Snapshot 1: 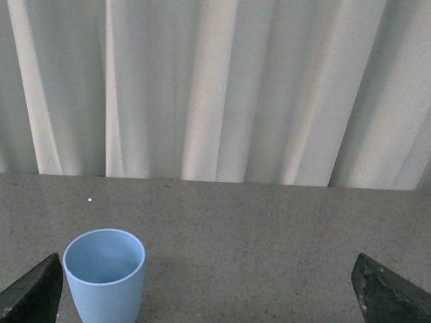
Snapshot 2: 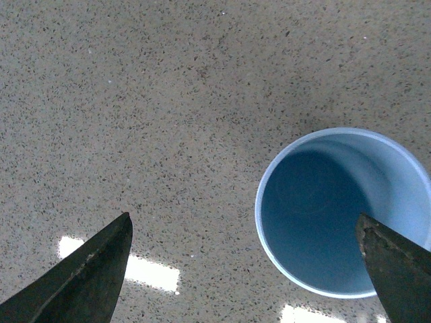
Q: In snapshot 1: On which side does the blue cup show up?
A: left
